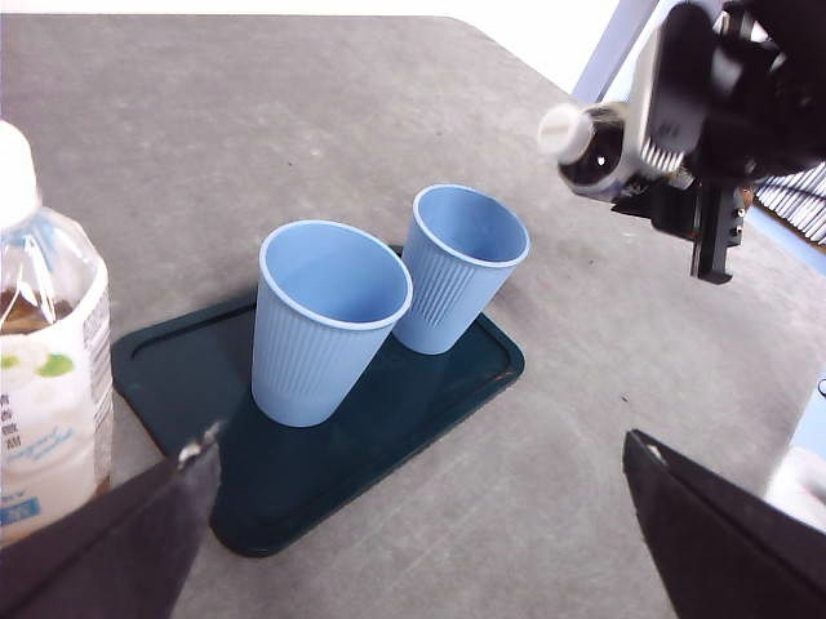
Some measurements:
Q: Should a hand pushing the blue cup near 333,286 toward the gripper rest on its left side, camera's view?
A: Yes
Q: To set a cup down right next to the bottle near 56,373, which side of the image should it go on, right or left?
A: Left
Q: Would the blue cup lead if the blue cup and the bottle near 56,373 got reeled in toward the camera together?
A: No
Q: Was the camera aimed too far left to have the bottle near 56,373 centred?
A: No
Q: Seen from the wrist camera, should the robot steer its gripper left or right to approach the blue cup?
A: Left
